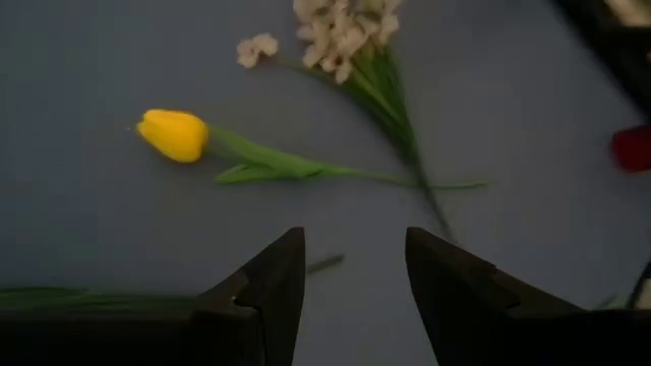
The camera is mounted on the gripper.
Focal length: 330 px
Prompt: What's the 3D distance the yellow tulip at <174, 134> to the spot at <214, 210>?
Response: approximately 6 cm

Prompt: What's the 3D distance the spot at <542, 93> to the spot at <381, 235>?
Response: approximately 30 cm

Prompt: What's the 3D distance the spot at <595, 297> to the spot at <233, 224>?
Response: approximately 40 cm

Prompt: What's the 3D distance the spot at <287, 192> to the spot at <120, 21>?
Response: approximately 19 cm

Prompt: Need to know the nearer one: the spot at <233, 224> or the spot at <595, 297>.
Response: the spot at <233, 224>

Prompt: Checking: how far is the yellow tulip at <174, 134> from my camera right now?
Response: approximately 22 cm

